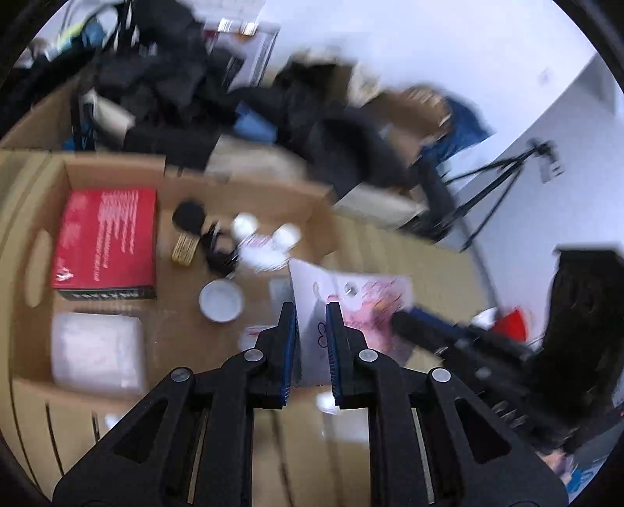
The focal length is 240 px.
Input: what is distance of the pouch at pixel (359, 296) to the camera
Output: 14.8 cm
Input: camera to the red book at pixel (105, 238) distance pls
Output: 15.2 cm
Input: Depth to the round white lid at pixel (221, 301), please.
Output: 20.3 cm
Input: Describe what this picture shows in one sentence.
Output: A black gripper holds a white item with a pink pattern over an open cardboard box containing a red box and several small objects, with a pile of dark items behind it and a black tripod to the right.
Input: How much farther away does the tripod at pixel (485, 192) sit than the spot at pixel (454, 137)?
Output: 19.9 cm
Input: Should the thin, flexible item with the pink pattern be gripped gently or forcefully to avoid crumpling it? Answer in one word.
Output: Gently
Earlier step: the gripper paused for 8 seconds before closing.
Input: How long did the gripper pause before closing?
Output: The gripper paused for 8 seconds before closing.
